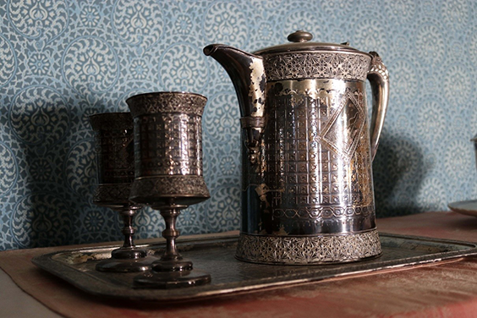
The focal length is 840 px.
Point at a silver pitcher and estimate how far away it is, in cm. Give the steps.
Location: (307, 150)
Edges: (302, 31), (312, 263)
Size in the image = √((312 − 302)² + (263 − 31)²) = 232 px
Real size ≈ 29.3 cm
Depth = focal length × real size ÷ size in the image = 840 × 29.3 ÷ 232 = 106.1 cm
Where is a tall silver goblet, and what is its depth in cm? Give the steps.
Location: (168, 175)
Edges: (167, 92), (172, 287)
Size in the image = √((172 − 167)² + (287 − 92)²) = 195 px
Real size ≈ 22.3 cm
Depth = focal length × real size ÷ size in the image = 840 × 22.3 ÷ 195 = 96.1 cm
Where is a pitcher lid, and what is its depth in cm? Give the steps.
Location: (306, 45)
Edges: (254, 52), (370, 55)
Size in the image = √((370 − 254)² + (55 − 52)²) = 116 px
Real size ≈ 14.7 cm
Depth = focal length × real size ÷ size in the image = 840 × 14.7 ÷ 116 = 106.4 cm
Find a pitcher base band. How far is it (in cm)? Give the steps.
Location: (309, 248)
Edges: (238, 249), (380, 246)
Size in the image = √((380 − 238)² + (249 − 246)²) = 142 px
Real size ≈ 17.8 cm
Depth = focal length × real size ÷ size in the image = 840 × 17.8 ÷ 142 = 105.3 cm
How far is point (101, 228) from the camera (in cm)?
137.4
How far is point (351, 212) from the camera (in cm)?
106.8
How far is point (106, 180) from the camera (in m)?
1.100
